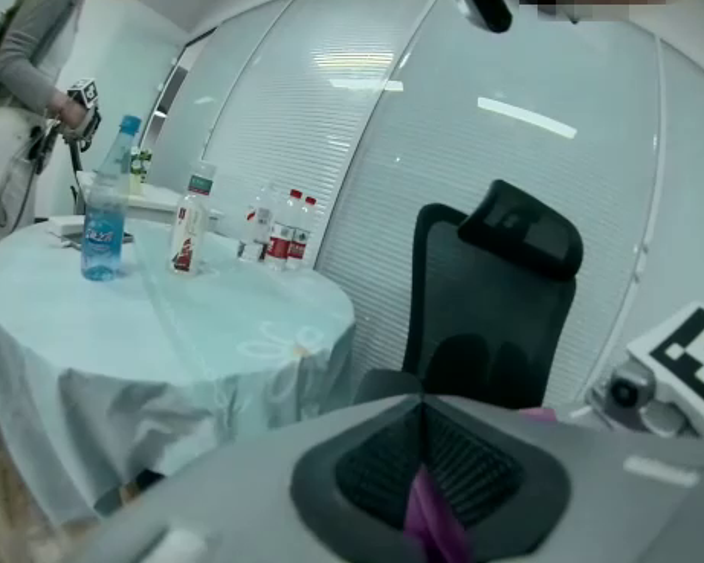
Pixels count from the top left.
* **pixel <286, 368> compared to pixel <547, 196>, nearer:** Pixel <286, 368>.
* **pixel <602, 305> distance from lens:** 476 mm.
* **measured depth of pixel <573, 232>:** 424 mm.
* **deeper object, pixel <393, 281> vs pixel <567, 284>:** Pixel <393, 281>.
